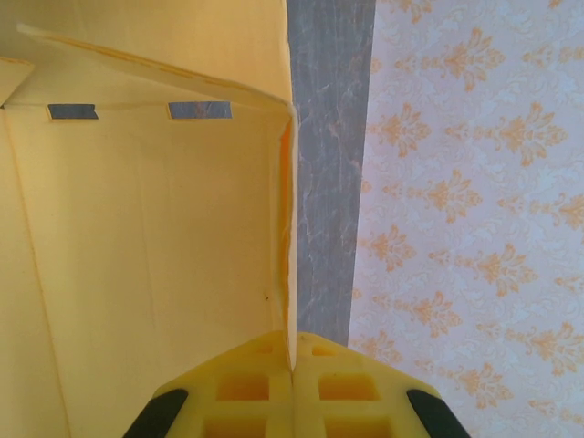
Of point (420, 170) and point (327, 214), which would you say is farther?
point (420, 170)

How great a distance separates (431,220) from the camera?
1.348ft

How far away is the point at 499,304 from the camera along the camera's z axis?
0.39 meters

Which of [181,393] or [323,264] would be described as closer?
[181,393]

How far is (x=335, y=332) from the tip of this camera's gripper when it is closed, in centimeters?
34.6

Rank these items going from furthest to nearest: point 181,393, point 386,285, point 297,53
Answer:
point 386,285 > point 297,53 > point 181,393

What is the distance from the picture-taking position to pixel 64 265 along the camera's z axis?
0.447ft

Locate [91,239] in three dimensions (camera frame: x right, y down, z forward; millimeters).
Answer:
(-80, 9, 138)

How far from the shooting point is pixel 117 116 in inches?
5.26

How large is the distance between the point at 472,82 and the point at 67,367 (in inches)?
15.93

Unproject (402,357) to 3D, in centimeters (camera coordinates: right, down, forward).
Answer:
(13.8, 18.2, 45.8)

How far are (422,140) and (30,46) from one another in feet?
1.20

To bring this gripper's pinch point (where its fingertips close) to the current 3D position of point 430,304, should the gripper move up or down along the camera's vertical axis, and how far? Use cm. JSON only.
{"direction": "down", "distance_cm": 7.1}

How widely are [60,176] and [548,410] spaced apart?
0.49 meters

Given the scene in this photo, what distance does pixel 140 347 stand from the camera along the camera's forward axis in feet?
0.51

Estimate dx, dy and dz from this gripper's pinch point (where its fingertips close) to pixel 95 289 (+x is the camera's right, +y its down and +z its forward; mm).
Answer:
(-81, -5, 50)

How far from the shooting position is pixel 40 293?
134mm

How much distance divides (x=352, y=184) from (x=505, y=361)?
0.26 metres

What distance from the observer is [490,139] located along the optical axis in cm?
36.6

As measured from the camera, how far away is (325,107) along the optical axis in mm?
315

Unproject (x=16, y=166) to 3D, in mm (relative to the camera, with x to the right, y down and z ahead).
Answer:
(-97, -17, 122)

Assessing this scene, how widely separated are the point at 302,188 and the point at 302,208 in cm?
1.8

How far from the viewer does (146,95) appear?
0.452 ft

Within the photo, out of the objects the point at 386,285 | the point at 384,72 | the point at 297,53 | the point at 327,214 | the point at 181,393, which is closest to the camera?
the point at 181,393

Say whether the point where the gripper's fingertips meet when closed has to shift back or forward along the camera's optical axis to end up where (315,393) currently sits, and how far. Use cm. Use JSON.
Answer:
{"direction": "back", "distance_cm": 3.0}

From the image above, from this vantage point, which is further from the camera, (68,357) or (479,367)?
(479,367)

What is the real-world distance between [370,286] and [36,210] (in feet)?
1.30
